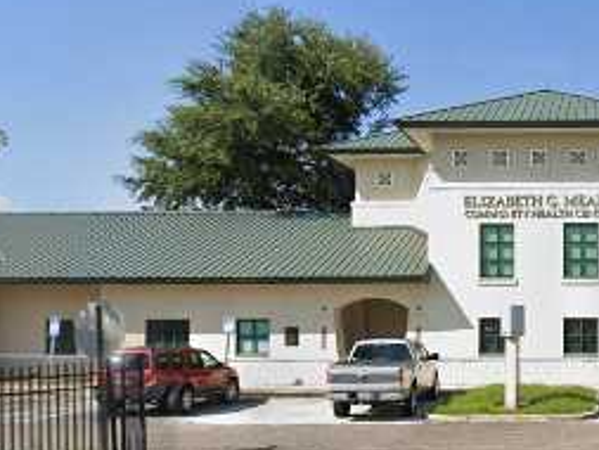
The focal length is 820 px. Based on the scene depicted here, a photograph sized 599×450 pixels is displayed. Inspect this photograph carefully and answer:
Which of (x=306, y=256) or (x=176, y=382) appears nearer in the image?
(x=176, y=382)

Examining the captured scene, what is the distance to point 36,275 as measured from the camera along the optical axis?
29.0 meters

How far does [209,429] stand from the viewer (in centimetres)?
1889

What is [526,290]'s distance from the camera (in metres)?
23.9

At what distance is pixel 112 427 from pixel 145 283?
16325 millimetres

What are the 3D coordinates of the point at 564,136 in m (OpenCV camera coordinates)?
(7.93, -2.74, 23.85)

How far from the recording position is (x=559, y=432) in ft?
52.6

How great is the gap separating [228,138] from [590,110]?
74.0ft

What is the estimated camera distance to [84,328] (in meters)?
11.1

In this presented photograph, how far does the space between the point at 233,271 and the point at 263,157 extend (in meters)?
17.7

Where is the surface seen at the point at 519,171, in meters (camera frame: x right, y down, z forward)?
(6.68, -1.67, 24.38)

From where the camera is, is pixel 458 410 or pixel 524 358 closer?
pixel 458 410

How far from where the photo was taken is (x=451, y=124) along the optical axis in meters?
24.3

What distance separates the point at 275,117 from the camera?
141 ft

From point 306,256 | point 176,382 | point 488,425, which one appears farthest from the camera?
point 306,256

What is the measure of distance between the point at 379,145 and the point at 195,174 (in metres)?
18.5

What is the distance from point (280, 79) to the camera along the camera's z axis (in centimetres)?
4558

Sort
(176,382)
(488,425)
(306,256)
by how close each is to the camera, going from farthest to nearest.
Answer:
(306,256), (176,382), (488,425)

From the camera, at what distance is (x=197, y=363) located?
23.2m

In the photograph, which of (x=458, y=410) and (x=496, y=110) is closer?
(x=458, y=410)

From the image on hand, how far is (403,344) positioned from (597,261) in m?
6.94

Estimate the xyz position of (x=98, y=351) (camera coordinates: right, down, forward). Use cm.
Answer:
(-235, 160, 1108)

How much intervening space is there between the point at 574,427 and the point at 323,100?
1222 inches
